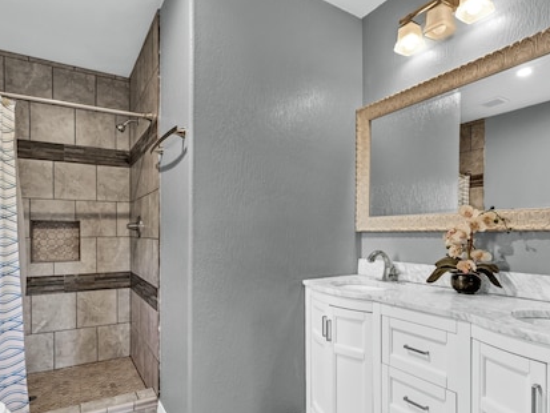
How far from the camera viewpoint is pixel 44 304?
2.81m

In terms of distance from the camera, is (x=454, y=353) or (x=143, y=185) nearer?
(x=454, y=353)

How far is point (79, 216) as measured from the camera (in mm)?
2974

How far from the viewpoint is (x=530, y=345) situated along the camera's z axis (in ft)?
3.04

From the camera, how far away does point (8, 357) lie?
1.91m

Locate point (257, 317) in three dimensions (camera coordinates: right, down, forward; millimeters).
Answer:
(-90, 593, 1814)

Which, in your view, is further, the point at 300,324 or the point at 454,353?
the point at 300,324

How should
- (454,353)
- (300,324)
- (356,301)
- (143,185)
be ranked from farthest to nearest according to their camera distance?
(143,185), (300,324), (356,301), (454,353)

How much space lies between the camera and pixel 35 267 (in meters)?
2.83

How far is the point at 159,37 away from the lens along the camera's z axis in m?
2.30

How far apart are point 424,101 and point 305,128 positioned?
2.15 feet

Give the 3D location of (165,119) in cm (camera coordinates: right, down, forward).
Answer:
(-64, -50, 213)

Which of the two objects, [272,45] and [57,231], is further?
[57,231]

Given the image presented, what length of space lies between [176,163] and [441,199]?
1396 millimetres

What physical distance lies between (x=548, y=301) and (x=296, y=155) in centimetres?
135

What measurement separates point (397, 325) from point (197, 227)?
100 centimetres

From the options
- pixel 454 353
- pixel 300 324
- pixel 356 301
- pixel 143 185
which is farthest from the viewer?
pixel 143 185

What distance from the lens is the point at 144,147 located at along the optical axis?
265 cm

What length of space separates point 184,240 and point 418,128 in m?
1.40

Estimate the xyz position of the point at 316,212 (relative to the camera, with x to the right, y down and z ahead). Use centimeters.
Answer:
(25, 4, 206)

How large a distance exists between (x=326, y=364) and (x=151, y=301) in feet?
4.20

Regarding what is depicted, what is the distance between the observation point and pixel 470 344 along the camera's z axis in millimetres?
1106

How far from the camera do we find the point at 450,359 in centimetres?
116
